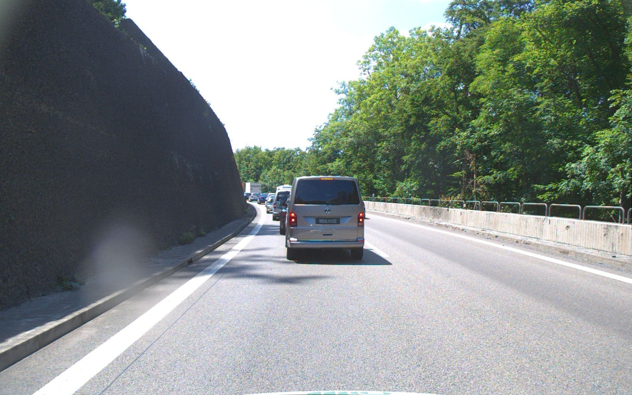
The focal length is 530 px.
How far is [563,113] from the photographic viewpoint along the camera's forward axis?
2964 cm

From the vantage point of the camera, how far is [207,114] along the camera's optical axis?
2929cm

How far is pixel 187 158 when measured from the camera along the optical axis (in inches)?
760

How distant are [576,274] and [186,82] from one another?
62.8 feet

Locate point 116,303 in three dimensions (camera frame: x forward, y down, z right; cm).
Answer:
(724, 142, -278)

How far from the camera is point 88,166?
978cm

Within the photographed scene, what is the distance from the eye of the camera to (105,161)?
10.6 meters

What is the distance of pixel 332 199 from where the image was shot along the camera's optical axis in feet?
39.6

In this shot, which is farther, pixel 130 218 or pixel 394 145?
pixel 394 145

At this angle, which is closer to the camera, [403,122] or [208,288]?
[208,288]

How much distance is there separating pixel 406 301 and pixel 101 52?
361 inches

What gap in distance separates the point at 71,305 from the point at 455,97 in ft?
132

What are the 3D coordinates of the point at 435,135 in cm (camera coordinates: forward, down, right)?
(4230, -448, 910)

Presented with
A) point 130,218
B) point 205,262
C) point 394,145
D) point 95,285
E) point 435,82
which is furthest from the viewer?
point 394,145

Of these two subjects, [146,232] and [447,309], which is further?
[146,232]

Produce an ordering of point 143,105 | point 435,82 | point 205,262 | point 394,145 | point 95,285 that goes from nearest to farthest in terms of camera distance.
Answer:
point 95,285, point 205,262, point 143,105, point 435,82, point 394,145

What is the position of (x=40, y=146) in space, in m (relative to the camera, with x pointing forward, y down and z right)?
(8.12, -0.69, -4.29)

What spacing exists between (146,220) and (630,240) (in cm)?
1142

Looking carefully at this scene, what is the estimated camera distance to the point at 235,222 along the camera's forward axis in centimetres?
2662

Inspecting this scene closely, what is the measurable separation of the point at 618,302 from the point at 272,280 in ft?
17.9

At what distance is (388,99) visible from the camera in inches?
2067

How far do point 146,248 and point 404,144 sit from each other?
152ft

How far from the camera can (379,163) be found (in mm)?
62452
